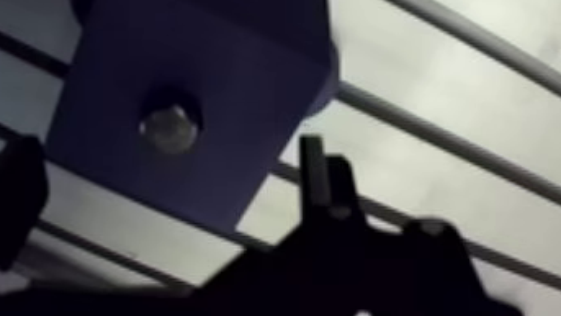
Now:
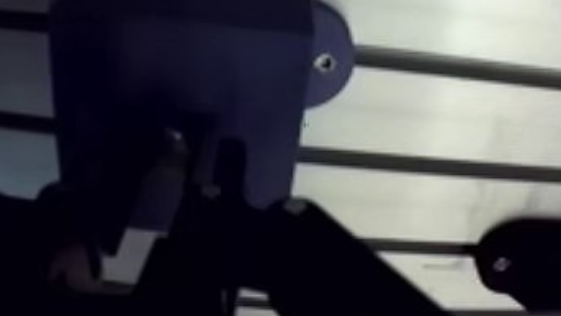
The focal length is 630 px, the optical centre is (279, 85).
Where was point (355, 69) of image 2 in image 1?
[332, 101]
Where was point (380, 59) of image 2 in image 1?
[354, 99]
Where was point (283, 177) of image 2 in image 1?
[254, 183]
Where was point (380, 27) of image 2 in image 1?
[365, 71]
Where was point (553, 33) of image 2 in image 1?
[508, 125]
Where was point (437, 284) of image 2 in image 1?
hidden
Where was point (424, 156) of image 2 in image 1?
[360, 193]
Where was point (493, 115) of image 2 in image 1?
[431, 177]
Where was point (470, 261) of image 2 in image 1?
hidden
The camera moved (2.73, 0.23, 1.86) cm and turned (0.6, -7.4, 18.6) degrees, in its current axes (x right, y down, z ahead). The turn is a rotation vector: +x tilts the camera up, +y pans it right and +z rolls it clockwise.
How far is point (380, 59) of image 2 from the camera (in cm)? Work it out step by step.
Match in image 1: (354, 99)
Lens distortion: small
With the camera's turn undone = (354, 99) rotated by (-0.6, 7.4, -18.6) degrees = (438, 67)
Shift in x = 438 - 380 = 58 px
Pixels from centre = 438 - 279 = 159 px
Depth = (focal length * move right - pixels from centre * move ahead) / shift = (630 * 2.73 - 159 * 1.86) / 58 = (1719.9 - 295.74) / 58 = 1424.16 / 58 = 24.6 cm
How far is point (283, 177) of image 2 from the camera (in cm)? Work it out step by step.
Match in image 1: (254, 183)
Lens distortion: small
With the camera's turn undone = (254, 183) rotated by (-0.6, 7.4, -18.6) degrees = (368, 180)
Shift in x = 368 - 283 = 85 px
Pixels from centre = 368 - 279 = 89 px
Depth = (focal length * move right - pixels from centre * move ahead) / shift = (630 * 2.73 - 89 * 1.86) / 85 = (1719.9 - 165.54) / 85 = 1554.36 / 85 = 18.3 cm
